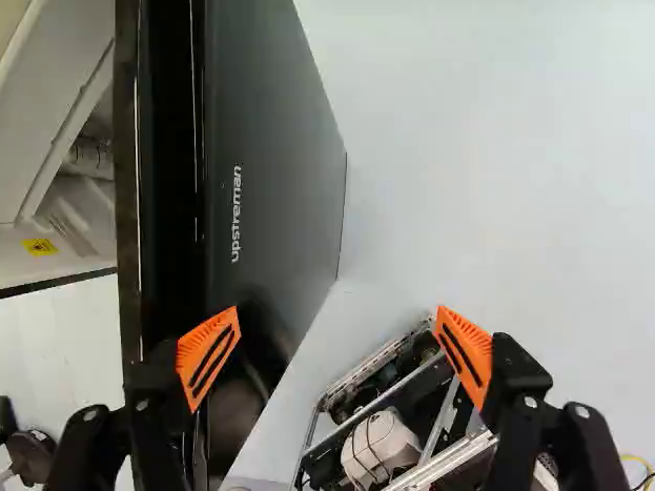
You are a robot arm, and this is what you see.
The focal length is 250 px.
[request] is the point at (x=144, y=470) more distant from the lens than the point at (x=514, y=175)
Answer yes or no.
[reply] No
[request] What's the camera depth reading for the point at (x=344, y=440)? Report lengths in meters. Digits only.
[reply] 0.635
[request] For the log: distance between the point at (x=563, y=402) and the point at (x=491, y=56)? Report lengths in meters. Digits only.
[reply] 1.216
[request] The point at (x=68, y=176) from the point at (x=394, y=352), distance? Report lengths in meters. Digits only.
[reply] 0.952
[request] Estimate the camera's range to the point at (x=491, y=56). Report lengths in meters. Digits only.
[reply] 0.777
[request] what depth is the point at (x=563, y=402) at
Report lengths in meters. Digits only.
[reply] 0.835
